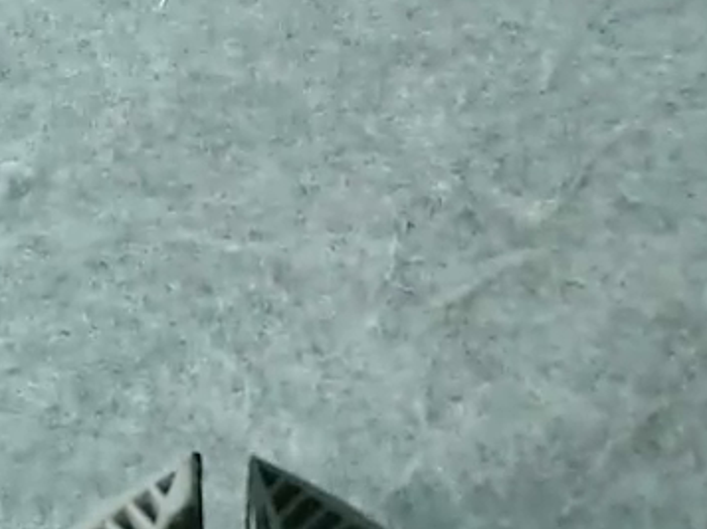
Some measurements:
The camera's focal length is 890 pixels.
Pixel (698, 86) has a depth from the camera of 225 millimetres.
Relative to the camera, pixel (551, 205) sits at a depth of 206 millimetres.
In camera coordinates, pixel (401, 327) has a depth of 190 millimetres.
The distance separating pixel (80, 438) and pixel (551, 205) is roughly 115 millimetres.
The camera is separated from pixel (624, 22) by 237 millimetres.
Of pixel (307, 319) and pixel (626, 46), the more remote from the camera is pixel (626, 46).
